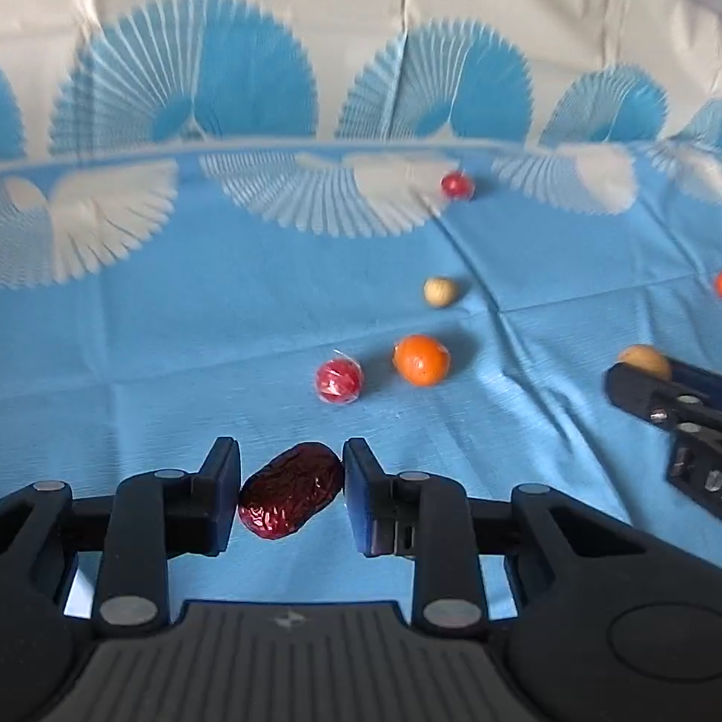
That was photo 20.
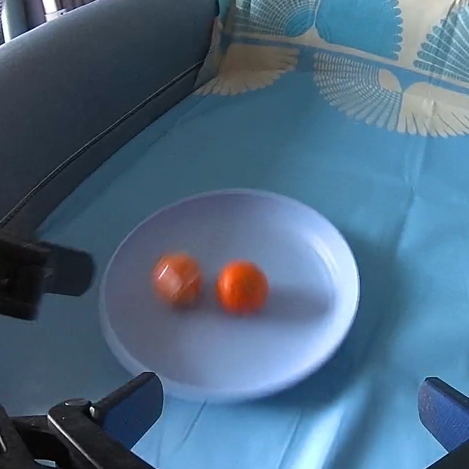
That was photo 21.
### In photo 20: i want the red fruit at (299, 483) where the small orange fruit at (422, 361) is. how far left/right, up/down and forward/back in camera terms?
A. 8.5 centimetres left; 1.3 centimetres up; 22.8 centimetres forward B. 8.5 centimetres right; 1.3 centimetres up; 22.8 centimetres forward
B

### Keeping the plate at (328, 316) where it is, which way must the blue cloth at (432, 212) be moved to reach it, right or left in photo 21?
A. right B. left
B

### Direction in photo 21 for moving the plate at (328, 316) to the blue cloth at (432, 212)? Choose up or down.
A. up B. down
A

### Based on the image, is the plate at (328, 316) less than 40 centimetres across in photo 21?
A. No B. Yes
B

